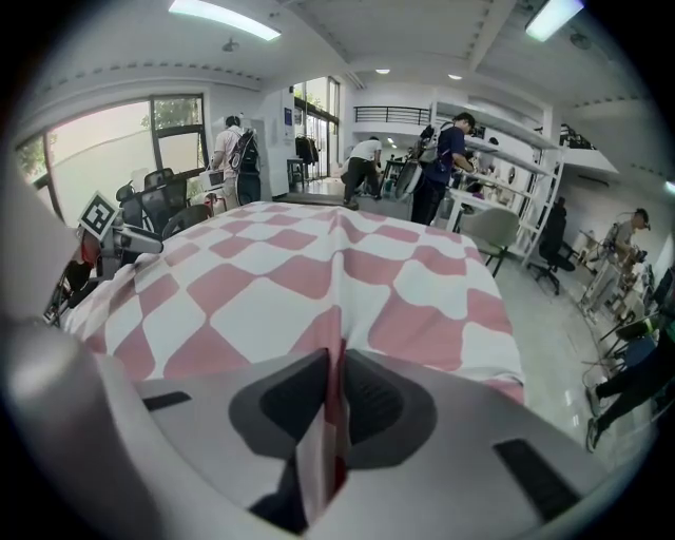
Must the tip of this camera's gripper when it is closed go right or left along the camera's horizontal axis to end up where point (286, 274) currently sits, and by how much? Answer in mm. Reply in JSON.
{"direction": "left", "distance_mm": 55}

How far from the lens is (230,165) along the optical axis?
1261 millimetres

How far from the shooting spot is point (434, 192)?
133.5 cm

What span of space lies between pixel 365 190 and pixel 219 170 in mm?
2515

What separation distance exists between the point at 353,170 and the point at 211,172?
214.7 centimetres

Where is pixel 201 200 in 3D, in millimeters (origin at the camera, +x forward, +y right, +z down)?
(1551, -1795, -903)

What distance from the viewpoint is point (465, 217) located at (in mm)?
1003

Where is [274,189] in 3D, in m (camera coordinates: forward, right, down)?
(3.018, -1.425, -1.745)

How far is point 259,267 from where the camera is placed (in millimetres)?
182

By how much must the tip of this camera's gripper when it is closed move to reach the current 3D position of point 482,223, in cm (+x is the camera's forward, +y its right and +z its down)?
(78.2, 101.4, -39.7)

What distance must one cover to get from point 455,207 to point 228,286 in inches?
66.13

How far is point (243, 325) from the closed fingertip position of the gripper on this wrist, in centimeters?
8.8

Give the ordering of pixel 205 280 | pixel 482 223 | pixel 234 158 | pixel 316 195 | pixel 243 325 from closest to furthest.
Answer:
pixel 243 325 < pixel 205 280 < pixel 482 223 < pixel 234 158 < pixel 316 195

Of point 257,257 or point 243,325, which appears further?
point 257,257

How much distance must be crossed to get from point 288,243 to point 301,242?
0.02 m

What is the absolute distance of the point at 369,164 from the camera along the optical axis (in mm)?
2324

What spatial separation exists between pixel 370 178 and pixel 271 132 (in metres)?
2.61

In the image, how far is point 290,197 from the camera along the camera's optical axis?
10.741 feet

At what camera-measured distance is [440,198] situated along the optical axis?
4.489ft

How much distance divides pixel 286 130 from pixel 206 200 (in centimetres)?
301.0

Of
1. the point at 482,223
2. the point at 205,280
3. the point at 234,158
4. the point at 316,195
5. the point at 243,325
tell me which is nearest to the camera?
the point at 243,325

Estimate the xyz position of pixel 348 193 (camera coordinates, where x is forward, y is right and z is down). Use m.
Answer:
(2.724, 0.127, -1.418)

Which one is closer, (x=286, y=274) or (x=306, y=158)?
(x=286, y=274)

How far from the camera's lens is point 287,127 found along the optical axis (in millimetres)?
3053

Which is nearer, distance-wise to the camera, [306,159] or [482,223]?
[482,223]

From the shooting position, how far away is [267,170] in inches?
104.54
